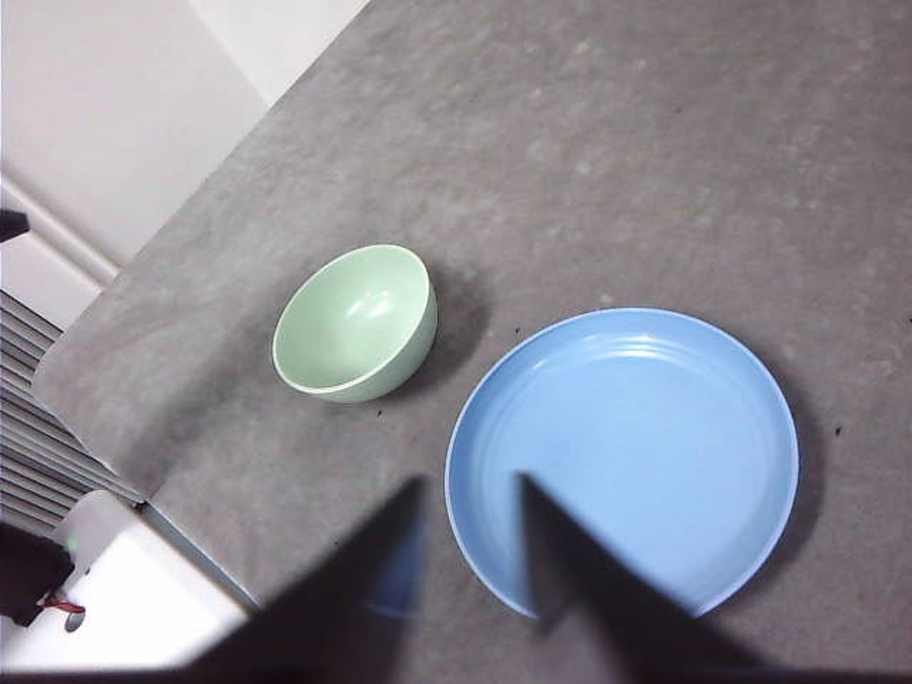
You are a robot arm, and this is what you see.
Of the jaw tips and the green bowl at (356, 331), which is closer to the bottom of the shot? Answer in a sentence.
The jaw tips are closer to the bottom edge than the green bowl at (356, 331).
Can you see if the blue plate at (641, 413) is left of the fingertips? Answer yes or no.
No.
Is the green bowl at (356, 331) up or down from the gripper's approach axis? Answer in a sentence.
In the tool frame, pointing straight at the green bowl at (356, 331) requires the gripper to move down.
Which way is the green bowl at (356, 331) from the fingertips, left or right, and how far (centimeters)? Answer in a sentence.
Centering the tool tip on the green bowl calls for a sideways translation of 9.3 centimeters to the left.
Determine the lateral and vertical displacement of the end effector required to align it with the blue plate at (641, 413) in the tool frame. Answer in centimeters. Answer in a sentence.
The sideways and vertical offset from the gripper's axis to the blue plate at (641, 413) is 10.5 centimeters to the right and 11.1 centimeters down.
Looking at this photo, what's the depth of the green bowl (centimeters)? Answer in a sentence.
From the lens, the green bowl is about 54.0 centimeters away.
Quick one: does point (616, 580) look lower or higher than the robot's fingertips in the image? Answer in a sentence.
In the image, point (616, 580) appears lower than the robot's fingertips.
